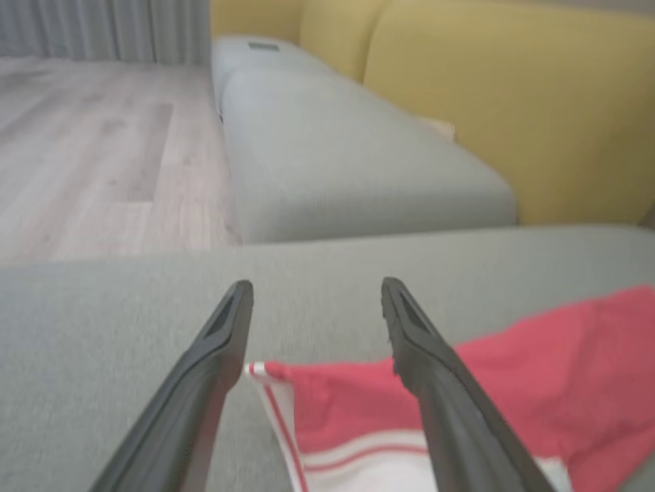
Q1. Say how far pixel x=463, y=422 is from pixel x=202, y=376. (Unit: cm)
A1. 5.3

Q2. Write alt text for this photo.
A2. A gripper's two dark fingers hover near a red and white cloth on grey upholstered seating with yellow backrests.

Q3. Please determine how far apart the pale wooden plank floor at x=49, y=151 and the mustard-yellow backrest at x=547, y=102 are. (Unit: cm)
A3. 172.4

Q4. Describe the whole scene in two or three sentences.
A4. Two dark gripper fingers reach over a grey padded surface where a red and white striped cloth lies. Behind it is a long grey seat with mustard-yellow backrests. A pale wood-look floor and a grey curtain-like surface are visible at the upper left.

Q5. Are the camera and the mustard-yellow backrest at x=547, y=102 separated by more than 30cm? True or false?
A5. true

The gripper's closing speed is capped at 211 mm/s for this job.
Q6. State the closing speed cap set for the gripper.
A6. The gripper's closing speed is capped at 211 mm/s.

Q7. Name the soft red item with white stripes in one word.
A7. Cloth

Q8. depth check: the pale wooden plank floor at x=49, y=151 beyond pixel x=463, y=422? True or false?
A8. true

